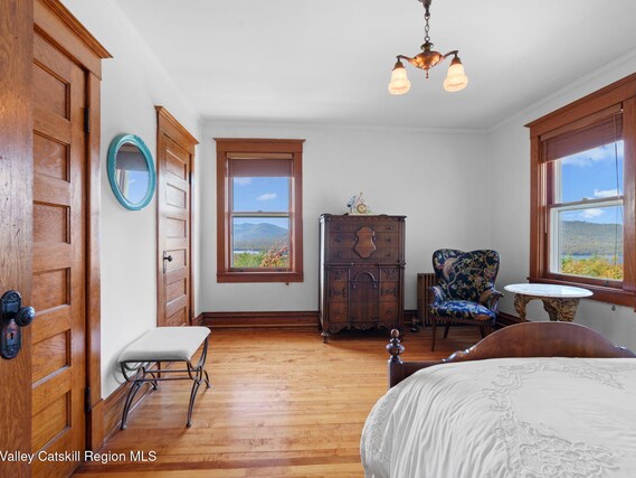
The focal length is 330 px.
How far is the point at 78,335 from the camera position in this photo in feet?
5.38

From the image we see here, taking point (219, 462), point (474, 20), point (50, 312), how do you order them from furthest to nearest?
point (474, 20) → point (219, 462) → point (50, 312)

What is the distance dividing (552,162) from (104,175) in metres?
4.21

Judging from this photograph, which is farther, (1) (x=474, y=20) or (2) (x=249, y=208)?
(2) (x=249, y=208)

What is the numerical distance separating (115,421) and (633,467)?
7.88ft

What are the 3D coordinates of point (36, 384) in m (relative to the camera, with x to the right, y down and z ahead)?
(-1.22, 0.63, 1.36)

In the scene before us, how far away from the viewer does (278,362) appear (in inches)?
121

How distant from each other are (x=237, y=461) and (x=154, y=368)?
118 centimetres

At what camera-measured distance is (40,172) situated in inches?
54.4

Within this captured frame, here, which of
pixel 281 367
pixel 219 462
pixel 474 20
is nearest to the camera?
pixel 219 462

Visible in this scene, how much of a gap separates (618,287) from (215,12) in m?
3.86

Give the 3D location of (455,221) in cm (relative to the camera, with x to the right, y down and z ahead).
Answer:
(188, -25, 455)

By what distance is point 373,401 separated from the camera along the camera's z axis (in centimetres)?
238

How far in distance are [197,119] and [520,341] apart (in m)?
3.91

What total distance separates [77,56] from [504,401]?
2306 millimetres

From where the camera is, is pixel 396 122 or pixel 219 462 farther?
pixel 396 122

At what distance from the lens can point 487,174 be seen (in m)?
4.59

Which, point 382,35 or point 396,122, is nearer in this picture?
point 382,35

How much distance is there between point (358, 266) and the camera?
3739 mm

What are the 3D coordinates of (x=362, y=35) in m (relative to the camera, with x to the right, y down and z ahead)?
(0.32, -1.47, 2.36)

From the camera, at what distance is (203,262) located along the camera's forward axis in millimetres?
4149

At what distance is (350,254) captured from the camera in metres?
3.74

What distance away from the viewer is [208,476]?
1.61 meters
